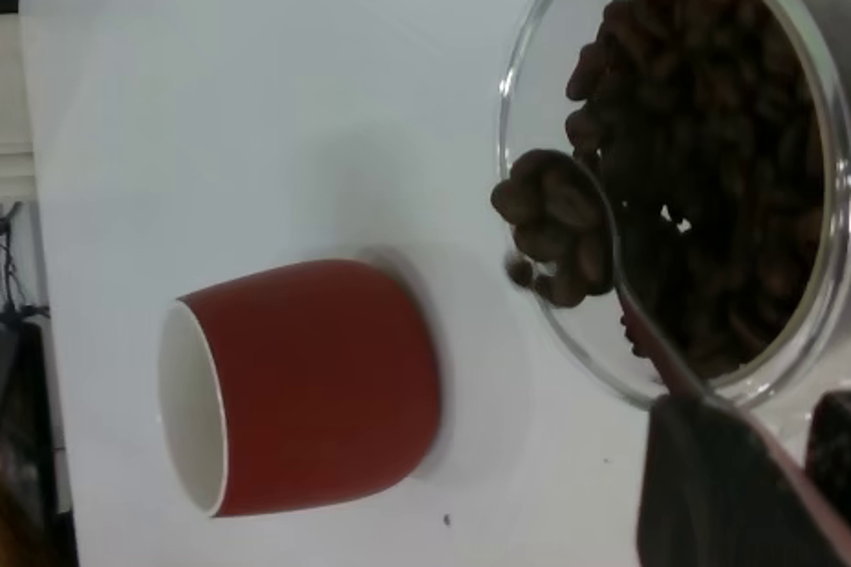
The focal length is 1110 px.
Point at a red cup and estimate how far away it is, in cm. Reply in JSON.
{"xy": [297, 372], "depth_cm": 38.2}
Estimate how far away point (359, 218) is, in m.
0.458
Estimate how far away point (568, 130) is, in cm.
22.7
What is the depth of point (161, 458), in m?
0.751
